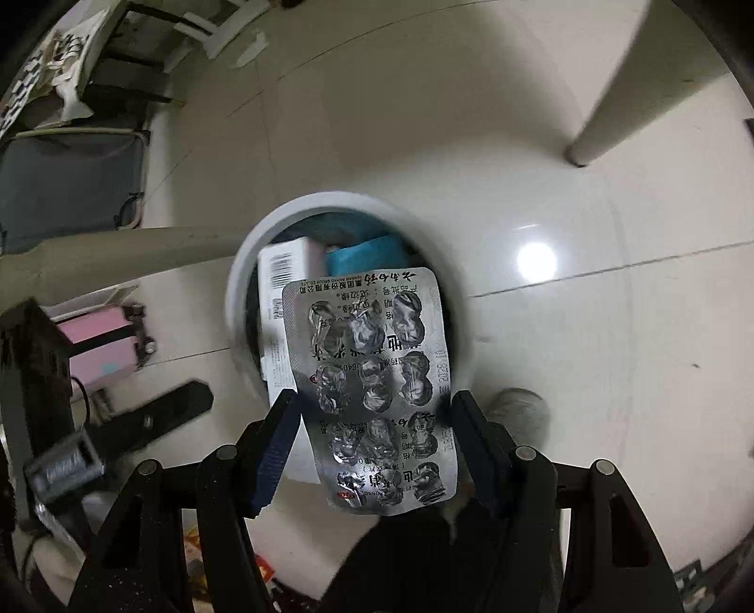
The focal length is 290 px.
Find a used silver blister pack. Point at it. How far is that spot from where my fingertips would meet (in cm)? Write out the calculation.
Where the fingertips would meet: at (376, 401), depth ≈ 12.9 cm
Used silver blister pack: at (370, 365), depth ≈ 11.2 cm
Forward = object depth − fingertip depth = 11.2 − 12.9 = -1.7 cm
Right of the fingertips ≈ -0.2 cm
Down from the fingertips ≈ -1.9 cm
Straight-line distance = √(forward² + right² + down²) = √((-1.7)² + (-0.2)² + (-1.9)²) = 2.6 cm
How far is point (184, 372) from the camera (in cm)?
78.2
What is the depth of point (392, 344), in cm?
11.2
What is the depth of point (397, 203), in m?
0.43
